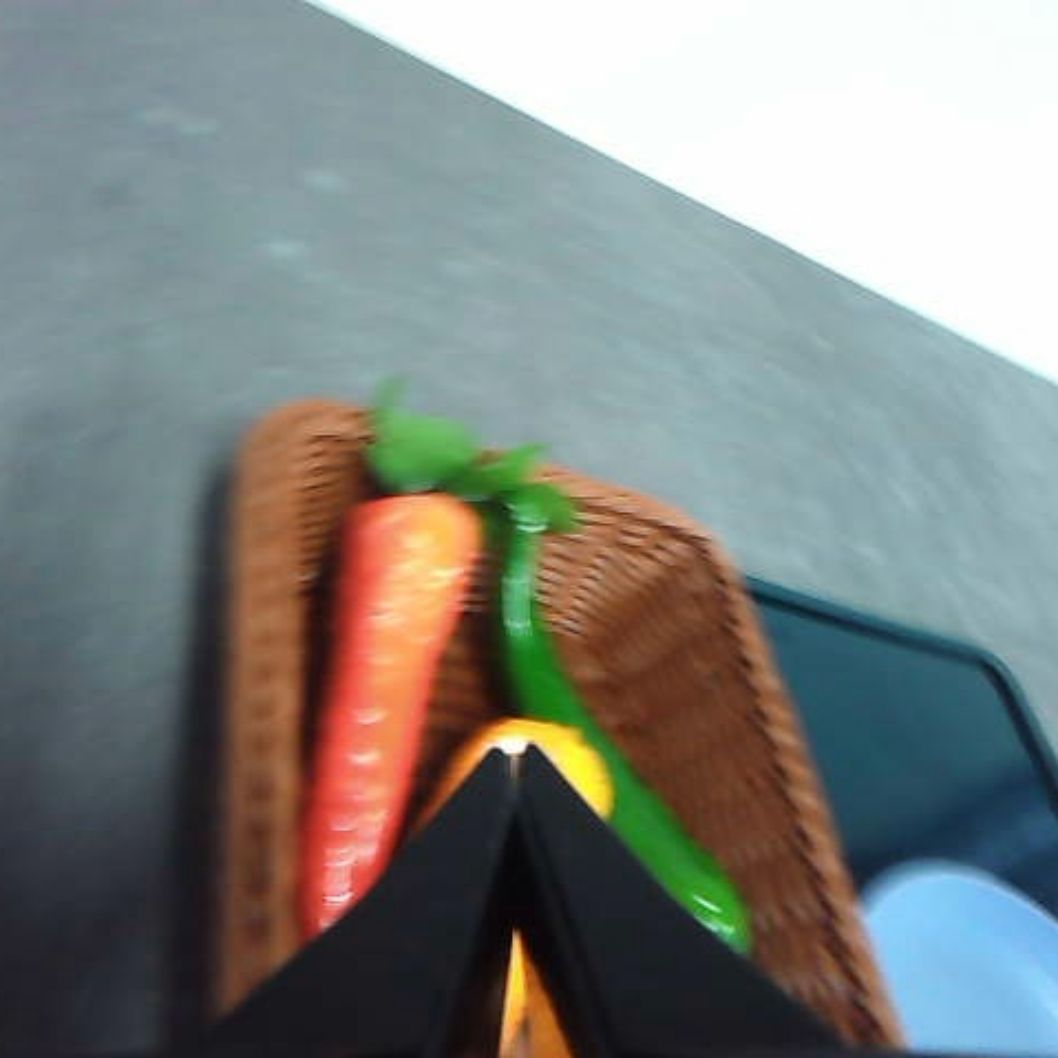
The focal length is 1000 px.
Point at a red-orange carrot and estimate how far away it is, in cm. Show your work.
Position in the image: (407, 546)
Edges: (300, 926), (425, 493)
Apparent size = sqrt((425 - 300)^2 + (926 - 493)^2) = 451 px
Real size: about 12.4 cm
Depth = focal length * real size / apparent size = 1000 * 12.4 / 451 = 27.5 cm
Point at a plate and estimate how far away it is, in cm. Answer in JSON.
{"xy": [988, 972], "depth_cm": 42.1}
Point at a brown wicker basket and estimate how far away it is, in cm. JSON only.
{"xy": [648, 608], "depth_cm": 39.8}
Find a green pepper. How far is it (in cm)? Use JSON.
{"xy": [546, 694], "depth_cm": 33.6}
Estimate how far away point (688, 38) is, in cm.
70.6
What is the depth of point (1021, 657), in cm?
62.3
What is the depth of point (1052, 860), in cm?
49.9
